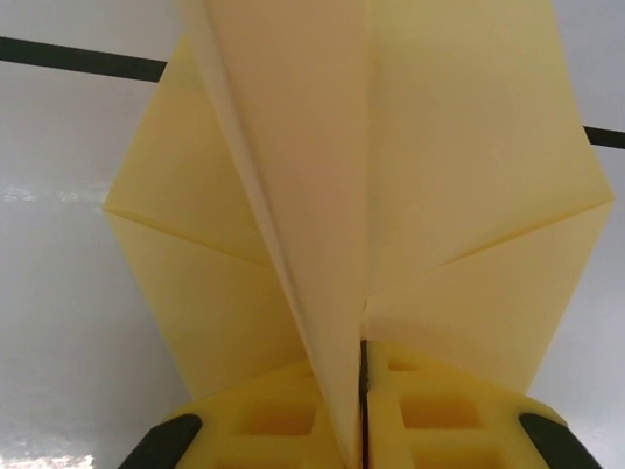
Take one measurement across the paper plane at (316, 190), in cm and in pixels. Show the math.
Real span ≈ 10.5 cm
Edges: (111, 190), (609, 190)
Apparent span = 609 − 111 = 498 px
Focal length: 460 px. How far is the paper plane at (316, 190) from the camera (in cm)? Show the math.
Depth = focal length × real span / apparent span = 460 × 10.5 / 498 = 9.7 cm
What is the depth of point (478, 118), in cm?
9.6
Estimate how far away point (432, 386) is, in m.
0.070
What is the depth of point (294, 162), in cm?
8.6
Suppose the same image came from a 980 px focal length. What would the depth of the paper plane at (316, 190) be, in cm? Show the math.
Depth = focal length × real span / apparent span = 980 × 10.5 / 498 = 20.7 cm
